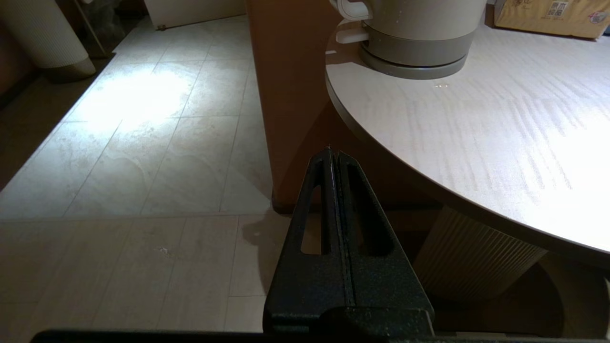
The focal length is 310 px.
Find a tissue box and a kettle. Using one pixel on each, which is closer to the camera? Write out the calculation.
Tissue box: pixel (577, 18), depth ≈ 42.0 cm
Kettle: pixel (416, 34), depth ≈ 34.0 cm
Depths: 34.0 < 42.0
Closer to the camera: kettle
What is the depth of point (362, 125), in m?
0.32
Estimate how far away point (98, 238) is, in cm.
103.8
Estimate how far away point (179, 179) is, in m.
1.19
